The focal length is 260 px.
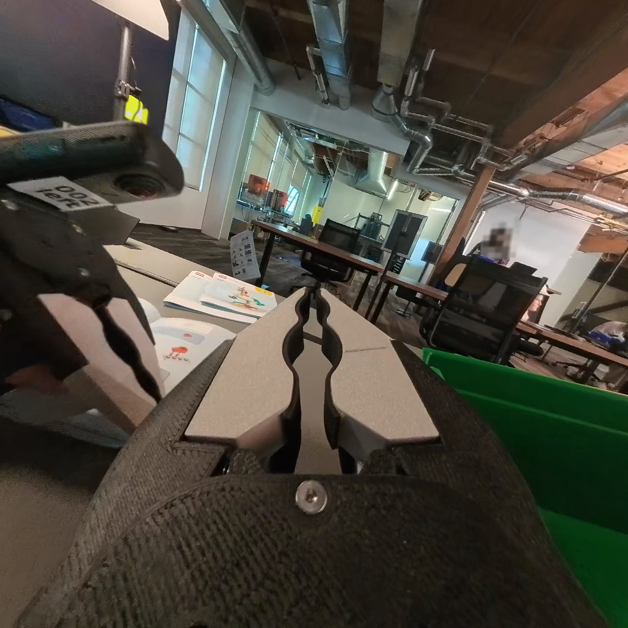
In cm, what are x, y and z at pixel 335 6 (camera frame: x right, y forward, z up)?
(20.1, 243.7, 284.2)

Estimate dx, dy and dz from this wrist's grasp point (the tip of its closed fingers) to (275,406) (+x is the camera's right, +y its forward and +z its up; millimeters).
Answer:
(-10, -81, -39)

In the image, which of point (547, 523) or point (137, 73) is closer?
point (547, 523)

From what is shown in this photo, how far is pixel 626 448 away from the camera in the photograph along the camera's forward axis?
18.4 centimetres

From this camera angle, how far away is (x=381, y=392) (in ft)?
0.248

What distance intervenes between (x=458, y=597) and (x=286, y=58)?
597.4 cm

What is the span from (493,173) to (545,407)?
5.324 metres

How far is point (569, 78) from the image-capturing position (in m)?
2.620

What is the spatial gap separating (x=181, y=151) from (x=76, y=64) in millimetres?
3210

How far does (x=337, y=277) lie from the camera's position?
2931mm

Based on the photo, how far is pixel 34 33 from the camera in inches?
47.78

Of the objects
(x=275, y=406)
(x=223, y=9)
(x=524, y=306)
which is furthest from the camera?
(x=223, y=9)

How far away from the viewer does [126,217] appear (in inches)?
21.69

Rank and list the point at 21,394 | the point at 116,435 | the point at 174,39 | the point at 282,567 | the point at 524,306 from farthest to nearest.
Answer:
the point at 174,39, the point at 524,306, the point at 116,435, the point at 21,394, the point at 282,567

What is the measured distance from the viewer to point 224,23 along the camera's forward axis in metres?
3.197

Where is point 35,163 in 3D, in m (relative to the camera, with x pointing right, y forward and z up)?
(-0.140, 0.132, 0.076)

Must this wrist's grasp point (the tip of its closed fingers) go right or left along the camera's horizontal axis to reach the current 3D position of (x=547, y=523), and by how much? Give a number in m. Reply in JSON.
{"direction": "right", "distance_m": 0.175}

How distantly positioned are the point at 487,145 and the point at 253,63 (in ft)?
11.996

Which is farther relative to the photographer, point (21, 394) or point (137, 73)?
point (137, 73)

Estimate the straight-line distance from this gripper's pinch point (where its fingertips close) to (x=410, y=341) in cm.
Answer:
316.6

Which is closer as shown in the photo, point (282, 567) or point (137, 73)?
point (282, 567)

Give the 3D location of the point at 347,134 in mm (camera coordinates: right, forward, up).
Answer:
(579, 4504, 3072)

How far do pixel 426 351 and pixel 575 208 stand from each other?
7.049 meters

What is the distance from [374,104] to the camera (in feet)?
13.190

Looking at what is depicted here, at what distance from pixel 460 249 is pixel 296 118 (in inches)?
144.53

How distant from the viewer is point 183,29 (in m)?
3.496

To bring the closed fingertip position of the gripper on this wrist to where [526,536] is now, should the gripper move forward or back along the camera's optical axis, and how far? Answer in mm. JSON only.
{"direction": "back", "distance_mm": 105}
